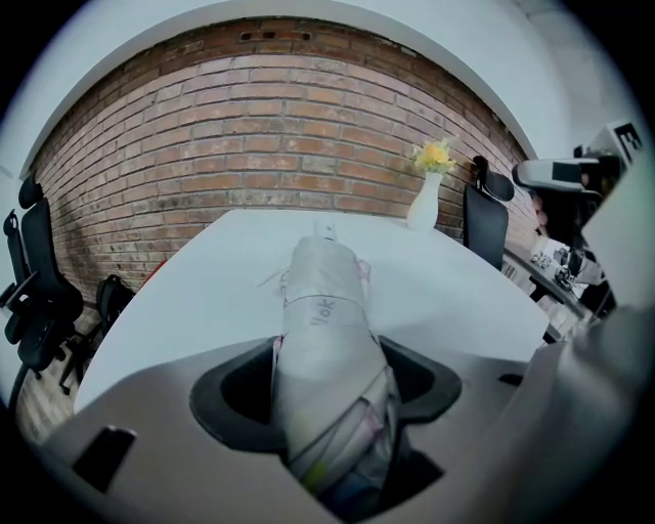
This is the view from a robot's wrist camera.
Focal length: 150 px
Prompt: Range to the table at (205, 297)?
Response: about 6.5 in

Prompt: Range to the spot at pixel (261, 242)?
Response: about 11.9 in

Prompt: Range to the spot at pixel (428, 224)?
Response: about 18.5 in

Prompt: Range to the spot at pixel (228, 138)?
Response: about 14.3 in

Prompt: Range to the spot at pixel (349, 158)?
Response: about 18.4 in

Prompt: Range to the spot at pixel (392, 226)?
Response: about 19.7 in

